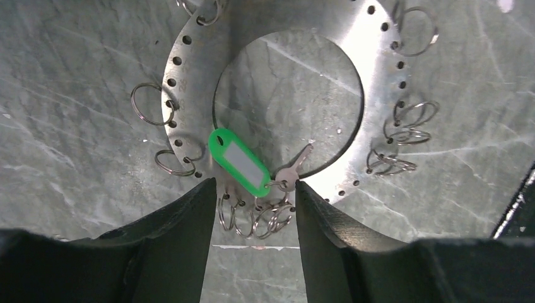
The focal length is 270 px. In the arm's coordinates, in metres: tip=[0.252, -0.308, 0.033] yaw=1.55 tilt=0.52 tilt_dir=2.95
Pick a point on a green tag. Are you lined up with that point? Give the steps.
Green tag: at (231, 153)
Going straight down, the gripper lands at: (254, 177)
Offset right in the image ≈ -0.012 m
Offset up in the image ≈ 0.016 m
Image right, in the arm's axes = (cos(yaw), sin(yaw)) = (cos(1.55), sin(1.55)) = (0.021, 1.000)
Image up, in the arm's axes = (-sin(yaw), cos(yaw)) = (-1.000, 0.021)
Move = offset right × image right + offset up × image up = -0.012 × (0.021, 1.000) + 0.016 × (-1.000, 0.021) = (-0.016, -0.012) m
Target = tip + move = (0.252, -0.308) + (-0.016, -0.012) = (0.236, -0.320) m
Distance to move = √((-0.016)² + (-0.012)²) = 0.02000 m
Lined up (within 0.02 m)? 0.02000 ≥ 0.02, so no
